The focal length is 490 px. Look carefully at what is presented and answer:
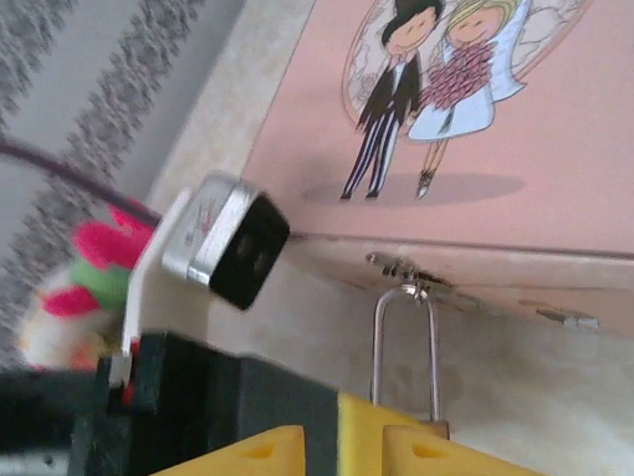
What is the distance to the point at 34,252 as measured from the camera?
645 millimetres

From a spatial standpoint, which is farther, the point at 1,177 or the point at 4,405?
the point at 1,177

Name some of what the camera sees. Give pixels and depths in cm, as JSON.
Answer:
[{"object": "shackle", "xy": [405, 349], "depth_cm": 24.7}]

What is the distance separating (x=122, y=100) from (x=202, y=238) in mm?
588

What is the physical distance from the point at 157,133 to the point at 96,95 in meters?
0.090

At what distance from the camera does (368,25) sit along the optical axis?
0.777 ft

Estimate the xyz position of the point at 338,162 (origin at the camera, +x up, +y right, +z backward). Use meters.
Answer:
(0.032, 0.009, -0.208)

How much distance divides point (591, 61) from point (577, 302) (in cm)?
7.1

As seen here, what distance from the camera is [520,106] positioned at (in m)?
0.150

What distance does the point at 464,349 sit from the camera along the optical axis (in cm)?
22.3

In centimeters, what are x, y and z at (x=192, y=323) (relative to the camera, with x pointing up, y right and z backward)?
(-3.4, -4.9, -19.1)

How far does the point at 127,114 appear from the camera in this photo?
69.1cm

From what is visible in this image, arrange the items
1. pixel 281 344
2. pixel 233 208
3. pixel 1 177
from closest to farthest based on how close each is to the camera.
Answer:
pixel 233 208
pixel 281 344
pixel 1 177

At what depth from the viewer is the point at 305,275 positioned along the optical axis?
0.336m

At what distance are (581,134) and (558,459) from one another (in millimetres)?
120

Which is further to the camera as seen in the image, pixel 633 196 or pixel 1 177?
pixel 1 177

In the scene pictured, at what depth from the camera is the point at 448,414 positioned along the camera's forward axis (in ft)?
0.703

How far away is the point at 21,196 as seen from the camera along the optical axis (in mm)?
631
